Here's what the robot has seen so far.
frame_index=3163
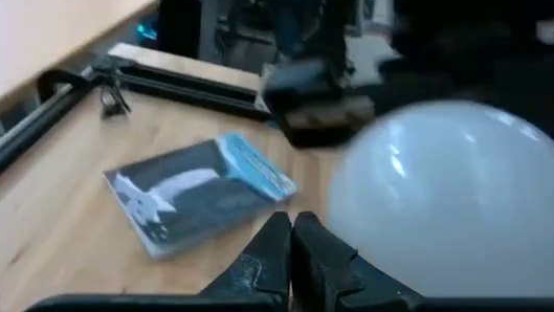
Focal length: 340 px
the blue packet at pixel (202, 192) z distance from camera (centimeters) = 44.3
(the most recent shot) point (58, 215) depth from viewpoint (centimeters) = 37.3
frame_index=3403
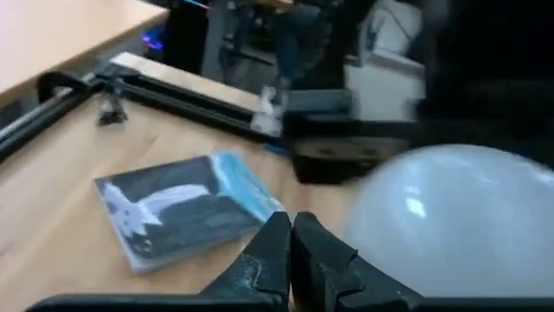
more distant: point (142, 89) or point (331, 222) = point (142, 89)
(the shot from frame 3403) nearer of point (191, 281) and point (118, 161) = point (191, 281)
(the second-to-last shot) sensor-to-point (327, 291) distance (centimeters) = 6.4
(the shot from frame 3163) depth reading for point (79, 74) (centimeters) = 54.9
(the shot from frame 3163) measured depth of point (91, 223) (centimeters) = 37.5
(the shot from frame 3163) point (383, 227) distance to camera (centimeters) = 9.0
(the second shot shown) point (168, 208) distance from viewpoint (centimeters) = 42.4
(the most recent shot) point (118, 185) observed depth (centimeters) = 43.2
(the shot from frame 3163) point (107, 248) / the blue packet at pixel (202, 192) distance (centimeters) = 13.4
